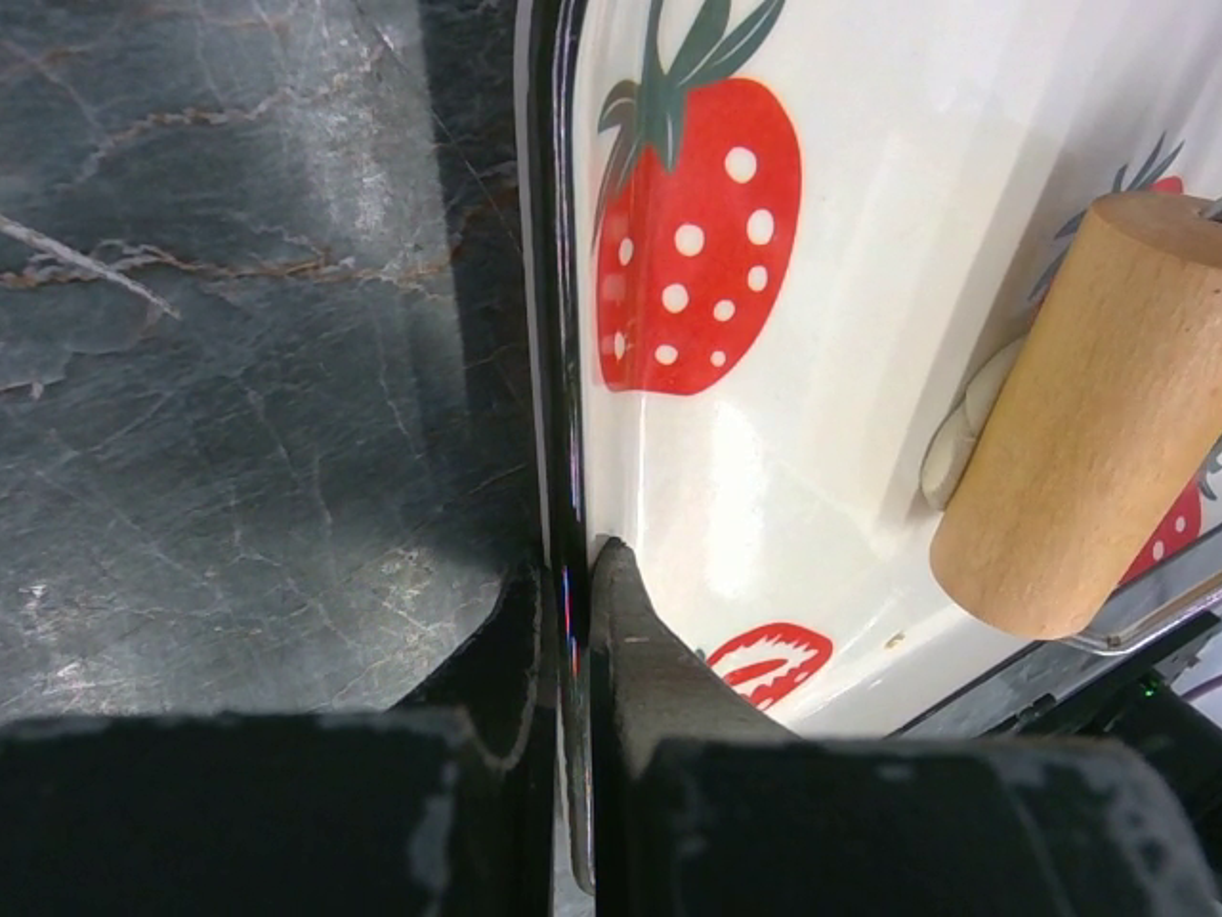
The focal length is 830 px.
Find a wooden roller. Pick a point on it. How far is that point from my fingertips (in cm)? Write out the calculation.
Where the fingertips would meet: at (579, 564), depth ~ 14.9 cm
Wooden roller: at (1186, 291), depth ~ 15.1 cm
Ahead = object depth - fingertip depth = 15.1 - 14.9 = 0.2 cm
Right of the fingertips ~ 11.2 cm
Down from the fingertips ~ -5.0 cm
Distance = sqrt(ahead**2 + right**2 + down**2) = sqrt(0.2**2 + 11.2**2 + (-5.0)**2) = 12.3 cm
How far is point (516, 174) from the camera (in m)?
0.105
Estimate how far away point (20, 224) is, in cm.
8.1
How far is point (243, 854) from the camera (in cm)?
3.0
